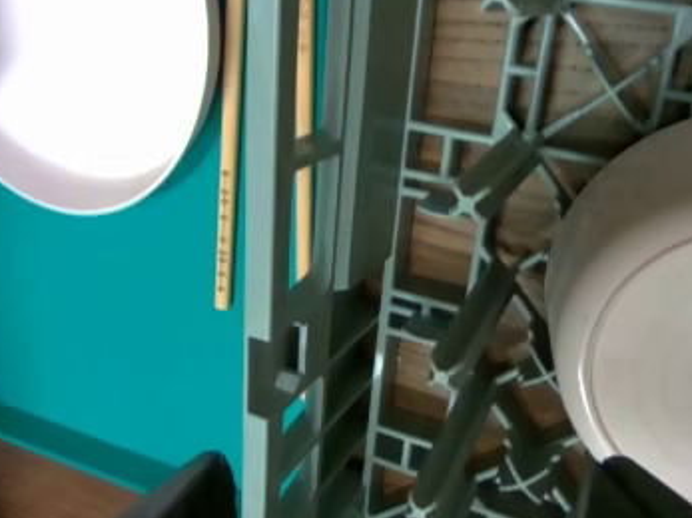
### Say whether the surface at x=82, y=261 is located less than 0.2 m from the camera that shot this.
Nope

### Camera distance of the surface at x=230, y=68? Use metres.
0.283 m

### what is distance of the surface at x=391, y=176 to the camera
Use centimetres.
24.1 cm

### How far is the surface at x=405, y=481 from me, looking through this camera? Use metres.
0.315 m

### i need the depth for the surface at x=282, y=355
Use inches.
8.5 in

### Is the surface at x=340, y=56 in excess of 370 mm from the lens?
Nope

